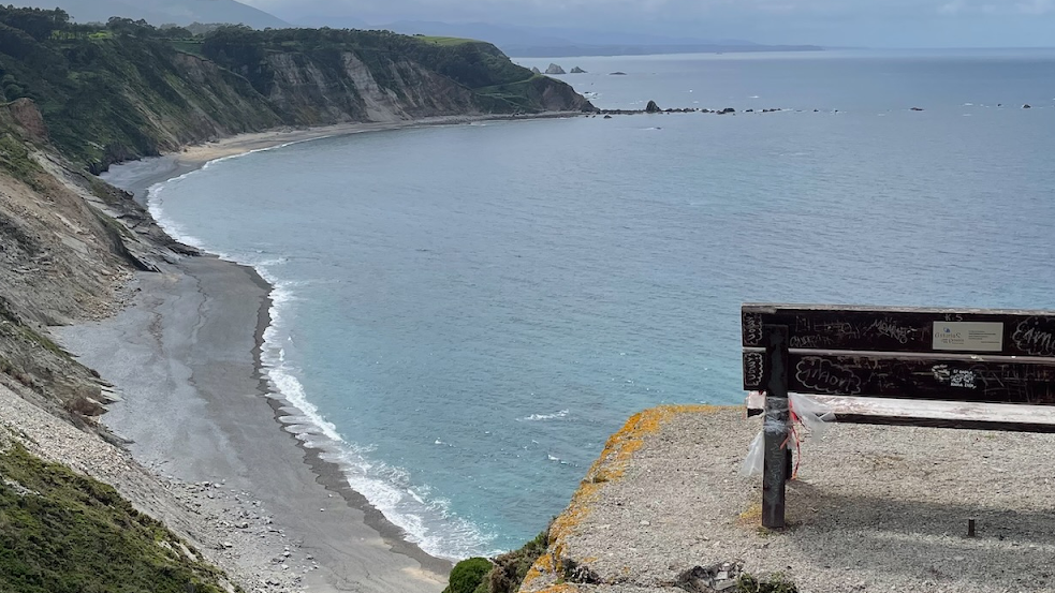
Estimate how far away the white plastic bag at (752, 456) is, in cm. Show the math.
Endpoints: (760, 429), (751, 477)
Physical size ≈ 33.7 cm
Size in pixels = √((760 - 751)² + (477 - 429)²) = 49 px
Focal length ≈ 1130 px
Distance = focal length · physical size / size in pixels = 1130 · 33.7 / 49 = 777.2 cm
